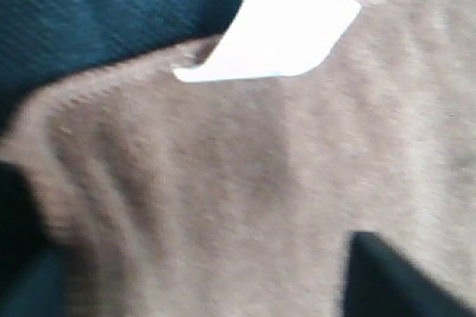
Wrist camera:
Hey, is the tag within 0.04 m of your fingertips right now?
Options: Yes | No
No

